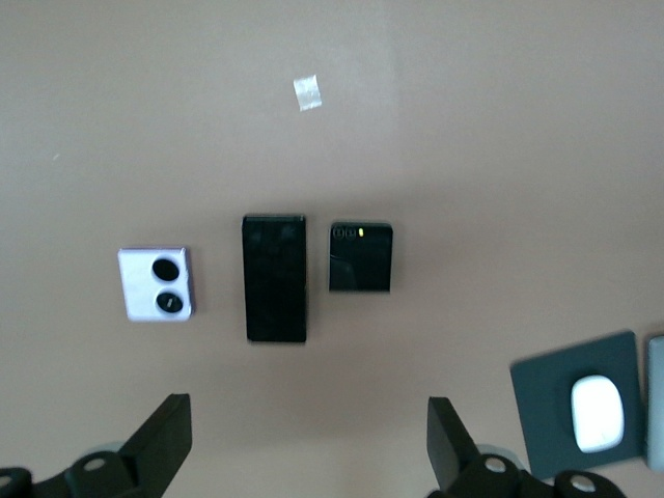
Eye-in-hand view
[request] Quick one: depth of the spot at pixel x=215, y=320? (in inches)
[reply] 19.3 in
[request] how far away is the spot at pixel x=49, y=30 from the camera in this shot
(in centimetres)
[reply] 39.3 cm
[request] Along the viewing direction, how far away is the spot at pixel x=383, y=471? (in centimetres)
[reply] 55.9 cm
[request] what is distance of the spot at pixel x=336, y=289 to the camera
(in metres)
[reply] 0.475 m
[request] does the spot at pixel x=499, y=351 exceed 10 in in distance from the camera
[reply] yes
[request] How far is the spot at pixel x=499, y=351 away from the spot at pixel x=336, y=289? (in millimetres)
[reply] 225 mm
